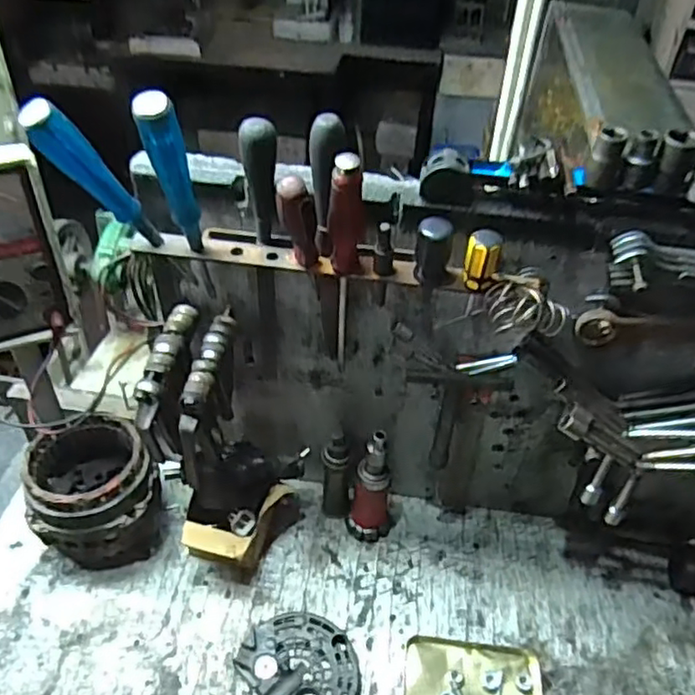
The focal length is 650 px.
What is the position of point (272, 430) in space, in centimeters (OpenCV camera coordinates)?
(-8.4, 9.3, 72.8)

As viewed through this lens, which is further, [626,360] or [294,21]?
[294,21]

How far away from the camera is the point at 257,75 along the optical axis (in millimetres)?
2552

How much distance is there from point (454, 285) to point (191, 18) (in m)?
2.559

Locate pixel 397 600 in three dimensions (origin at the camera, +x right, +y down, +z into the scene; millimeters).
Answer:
(52, 265, 679)

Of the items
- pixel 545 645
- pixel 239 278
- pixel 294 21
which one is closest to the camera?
pixel 239 278

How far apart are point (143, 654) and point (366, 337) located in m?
0.379

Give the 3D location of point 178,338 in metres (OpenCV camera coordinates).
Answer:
(-0.150, -0.008, 0.579)

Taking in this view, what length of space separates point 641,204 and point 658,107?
1.134 feet

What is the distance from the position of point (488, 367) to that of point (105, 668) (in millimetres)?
463

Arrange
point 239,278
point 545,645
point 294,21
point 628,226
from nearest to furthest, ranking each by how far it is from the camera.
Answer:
1. point 628,226
2. point 239,278
3. point 545,645
4. point 294,21

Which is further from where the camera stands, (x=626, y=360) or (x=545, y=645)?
(x=545, y=645)

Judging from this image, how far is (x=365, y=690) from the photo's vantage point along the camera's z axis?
2.010 ft

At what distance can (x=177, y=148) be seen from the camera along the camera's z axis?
1.468 feet

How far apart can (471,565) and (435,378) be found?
25.4 centimetres

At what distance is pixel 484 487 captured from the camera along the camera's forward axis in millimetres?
736

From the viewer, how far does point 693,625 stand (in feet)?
2.215

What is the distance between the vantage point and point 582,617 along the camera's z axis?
67.2cm

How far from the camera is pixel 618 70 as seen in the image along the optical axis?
811mm

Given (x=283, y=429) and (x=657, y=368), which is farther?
(x=283, y=429)

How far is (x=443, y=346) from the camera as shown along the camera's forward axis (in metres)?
0.596

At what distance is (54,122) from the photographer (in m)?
0.430

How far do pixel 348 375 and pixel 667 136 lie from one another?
340 millimetres
